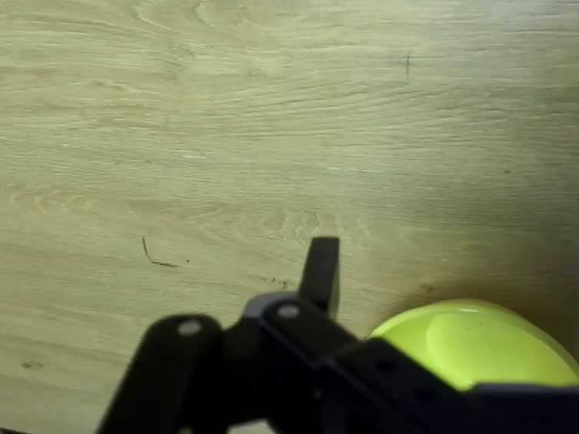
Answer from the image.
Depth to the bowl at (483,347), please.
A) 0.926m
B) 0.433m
B) 0.433m

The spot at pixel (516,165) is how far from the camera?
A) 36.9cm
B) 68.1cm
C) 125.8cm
A) 36.9cm

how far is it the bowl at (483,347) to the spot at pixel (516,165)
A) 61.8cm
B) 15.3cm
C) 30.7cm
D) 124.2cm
B) 15.3cm

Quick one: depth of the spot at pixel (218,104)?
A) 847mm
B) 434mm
B) 434mm

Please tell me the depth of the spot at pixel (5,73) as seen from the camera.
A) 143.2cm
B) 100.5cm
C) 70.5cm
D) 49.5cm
D) 49.5cm

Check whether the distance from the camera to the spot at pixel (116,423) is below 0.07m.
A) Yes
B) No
B) No

